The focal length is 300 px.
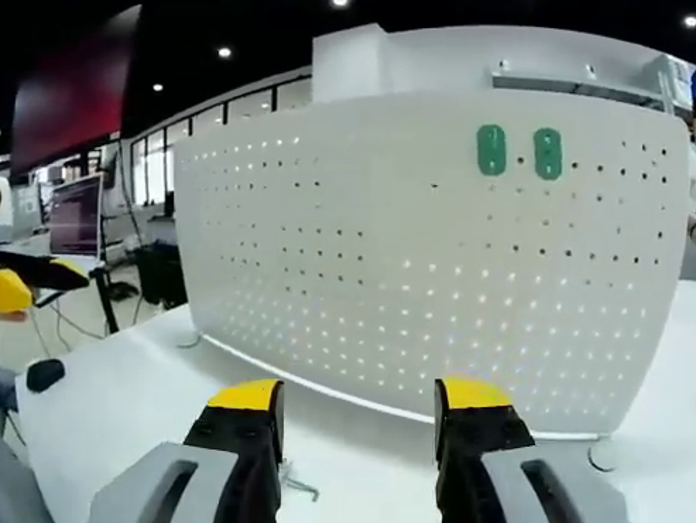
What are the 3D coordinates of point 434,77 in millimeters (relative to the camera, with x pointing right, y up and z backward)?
(779, 1675, -2266)

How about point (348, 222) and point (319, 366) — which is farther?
point (319, 366)

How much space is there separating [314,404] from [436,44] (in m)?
2.97

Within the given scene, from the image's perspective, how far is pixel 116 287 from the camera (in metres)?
2.44

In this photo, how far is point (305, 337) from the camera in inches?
15.05

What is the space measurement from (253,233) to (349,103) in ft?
0.68

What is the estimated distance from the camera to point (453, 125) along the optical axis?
232 mm

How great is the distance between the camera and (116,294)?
95.39 inches

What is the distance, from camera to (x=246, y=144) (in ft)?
1.15

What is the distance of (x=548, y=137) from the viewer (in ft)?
0.64

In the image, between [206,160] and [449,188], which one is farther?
[206,160]

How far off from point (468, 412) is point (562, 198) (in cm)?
21.7

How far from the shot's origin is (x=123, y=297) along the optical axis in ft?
7.93

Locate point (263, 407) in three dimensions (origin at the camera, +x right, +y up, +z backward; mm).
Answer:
(-28, -48, -87)

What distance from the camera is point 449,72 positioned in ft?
7.19

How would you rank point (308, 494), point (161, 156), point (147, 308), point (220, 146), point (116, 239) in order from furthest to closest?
1. point (161, 156)
2. point (116, 239)
3. point (147, 308)
4. point (220, 146)
5. point (308, 494)

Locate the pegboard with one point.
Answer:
(439, 274)

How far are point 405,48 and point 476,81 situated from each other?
0.76 meters
